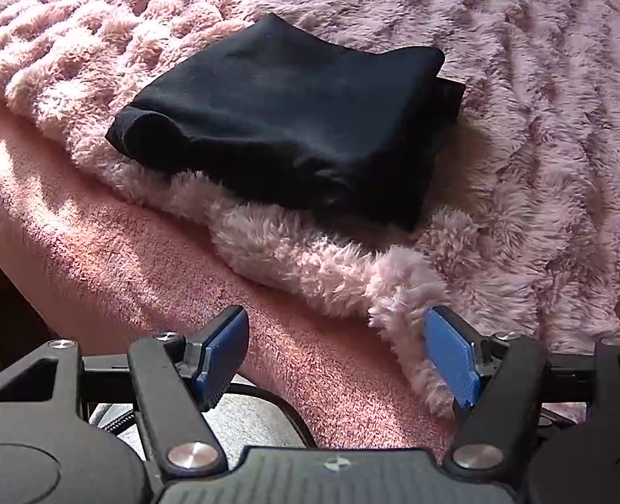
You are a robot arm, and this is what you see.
**Estimate depth: the point at <17, 117>. Measure in metres. Roughly is fine.**
0.45 meters.

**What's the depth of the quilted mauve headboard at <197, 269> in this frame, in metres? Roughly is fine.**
Not in the image.

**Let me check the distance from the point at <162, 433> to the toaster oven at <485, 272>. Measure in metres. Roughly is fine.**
Can't see any toaster oven.

